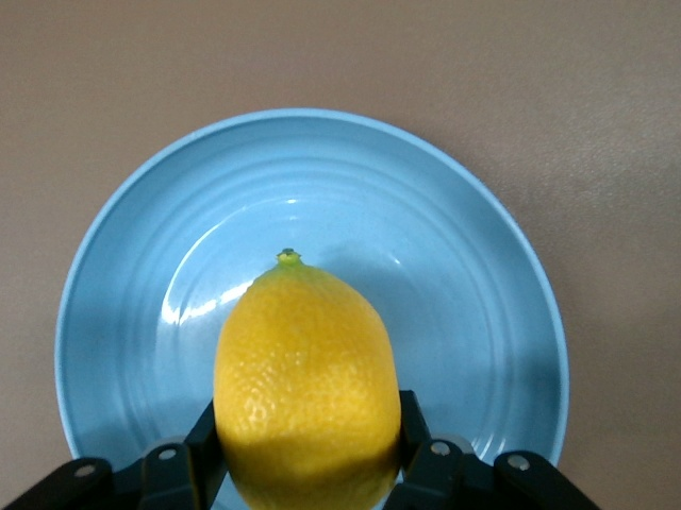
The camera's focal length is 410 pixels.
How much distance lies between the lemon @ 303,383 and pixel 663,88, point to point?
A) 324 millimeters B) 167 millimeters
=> B)
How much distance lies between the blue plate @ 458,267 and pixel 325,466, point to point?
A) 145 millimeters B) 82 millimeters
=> B)
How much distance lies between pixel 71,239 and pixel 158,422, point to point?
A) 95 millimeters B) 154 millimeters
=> A)
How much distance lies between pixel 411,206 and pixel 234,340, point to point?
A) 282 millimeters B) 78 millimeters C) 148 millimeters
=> B)
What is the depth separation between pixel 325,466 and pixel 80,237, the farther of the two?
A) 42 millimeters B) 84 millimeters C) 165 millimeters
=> B)
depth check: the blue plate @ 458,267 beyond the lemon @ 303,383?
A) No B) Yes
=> B)
